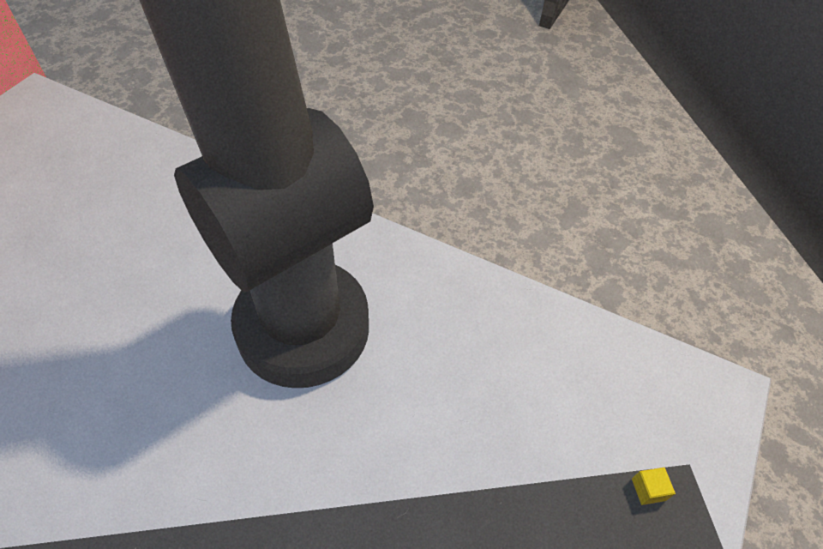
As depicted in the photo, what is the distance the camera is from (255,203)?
37.2 cm

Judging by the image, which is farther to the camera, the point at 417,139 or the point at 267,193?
the point at 417,139

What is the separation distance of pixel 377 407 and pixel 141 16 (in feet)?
7.18

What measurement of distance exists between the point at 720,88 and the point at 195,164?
349 mm

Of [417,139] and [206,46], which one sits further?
[417,139]

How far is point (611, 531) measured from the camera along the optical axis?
1.547 ft

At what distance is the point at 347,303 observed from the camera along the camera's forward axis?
1.793ft

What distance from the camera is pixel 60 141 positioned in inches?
27.82

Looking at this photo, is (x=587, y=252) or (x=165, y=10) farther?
(x=587, y=252)

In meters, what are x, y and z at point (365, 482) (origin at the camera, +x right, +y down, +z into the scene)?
(-0.037, 0.167, 0.488)

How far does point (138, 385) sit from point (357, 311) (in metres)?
0.20

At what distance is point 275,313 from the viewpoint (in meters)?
0.48

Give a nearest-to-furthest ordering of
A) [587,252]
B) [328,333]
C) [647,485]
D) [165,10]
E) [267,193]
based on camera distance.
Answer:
[165,10] < [267,193] < [647,485] < [328,333] < [587,252]

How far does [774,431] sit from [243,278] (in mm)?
1360

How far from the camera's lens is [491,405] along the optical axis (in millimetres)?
531

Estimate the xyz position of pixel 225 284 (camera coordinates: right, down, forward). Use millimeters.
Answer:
(-182, 10, 596)

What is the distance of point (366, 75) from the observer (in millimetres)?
2037

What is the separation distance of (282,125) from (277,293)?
0.14 meters

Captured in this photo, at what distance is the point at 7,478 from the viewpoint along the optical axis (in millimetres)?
481

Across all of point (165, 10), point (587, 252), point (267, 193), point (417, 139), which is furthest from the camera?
point (417, 139)

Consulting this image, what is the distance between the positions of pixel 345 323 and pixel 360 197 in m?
0.16

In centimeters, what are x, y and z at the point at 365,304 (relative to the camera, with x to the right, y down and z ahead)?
(-4.1, 2.7, 54.8)

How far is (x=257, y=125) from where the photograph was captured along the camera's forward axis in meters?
0.35
